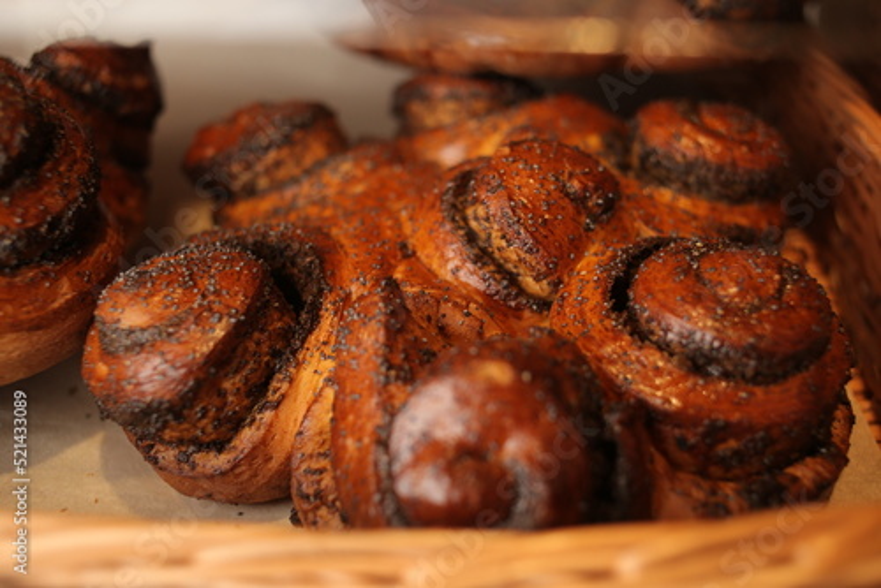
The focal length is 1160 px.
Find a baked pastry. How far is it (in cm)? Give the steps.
Position in the image: (469, 310)
Edge pixels: (94, 326), (834, 321)
Size in the image = √((834 − 94)² + (326 − 321)²) = 740 px
Actual size ≈ 23.0 cm
Depth = focal length × actual size ÷ size in the image = 1160 × 23.0 ÷ 740 = 36.1 cm
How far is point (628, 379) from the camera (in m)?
0.347
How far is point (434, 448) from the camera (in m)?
0.312
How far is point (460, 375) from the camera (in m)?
0.320
